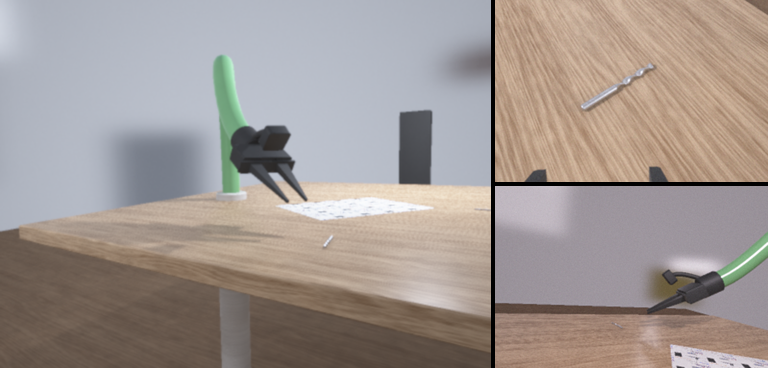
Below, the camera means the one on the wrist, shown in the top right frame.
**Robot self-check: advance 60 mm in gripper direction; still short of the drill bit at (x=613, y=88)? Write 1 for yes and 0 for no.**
1

